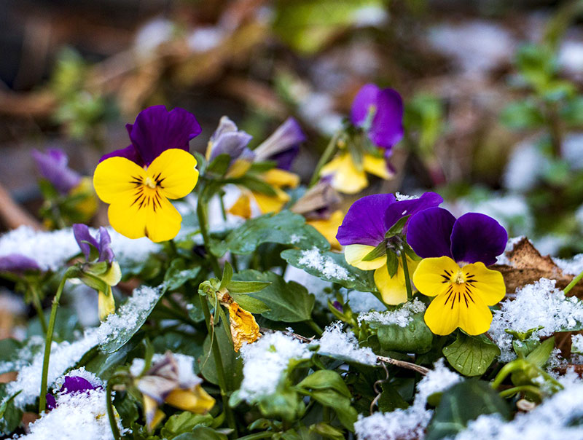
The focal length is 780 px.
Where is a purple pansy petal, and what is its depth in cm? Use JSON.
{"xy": [162, 131], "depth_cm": 19.0}
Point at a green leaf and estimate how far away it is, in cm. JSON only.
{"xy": [275, 233], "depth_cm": 20.6}
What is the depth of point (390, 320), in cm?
18.3
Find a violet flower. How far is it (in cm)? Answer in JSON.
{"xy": [374, 233], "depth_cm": 18.8}
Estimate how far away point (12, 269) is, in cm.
22.4
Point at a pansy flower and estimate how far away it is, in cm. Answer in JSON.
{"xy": [150, 174], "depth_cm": 18.9}
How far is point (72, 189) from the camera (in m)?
0.277
